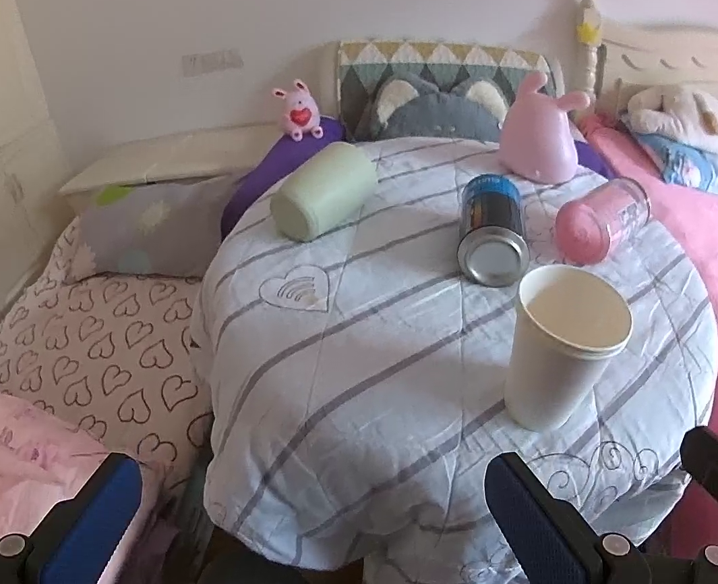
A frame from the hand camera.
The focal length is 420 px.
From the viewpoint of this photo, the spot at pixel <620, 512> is 279 millimeters away.
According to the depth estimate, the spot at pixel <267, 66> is 1331 millimeters from the camera.
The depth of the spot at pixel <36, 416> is 557 millimeters.
